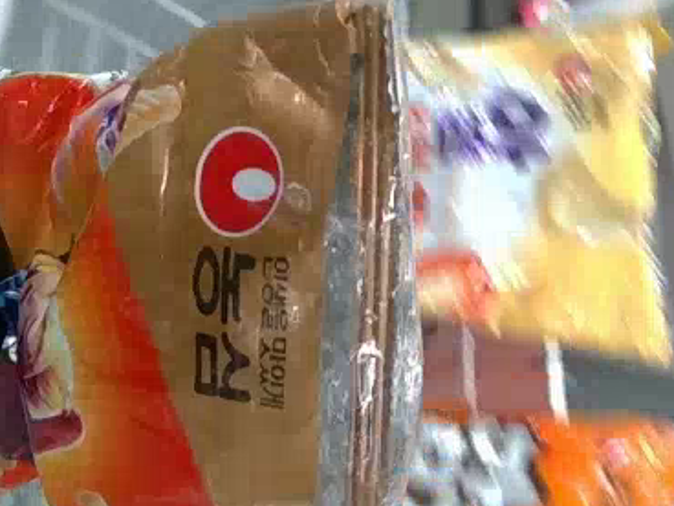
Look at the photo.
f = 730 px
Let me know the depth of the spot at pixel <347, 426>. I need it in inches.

4 in

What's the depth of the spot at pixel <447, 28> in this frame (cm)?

231 cm

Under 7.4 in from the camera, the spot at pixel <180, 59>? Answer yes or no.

yes

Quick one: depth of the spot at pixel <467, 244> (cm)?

34 cm

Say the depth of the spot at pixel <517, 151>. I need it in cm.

36 cm

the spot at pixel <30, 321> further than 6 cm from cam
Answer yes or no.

yes

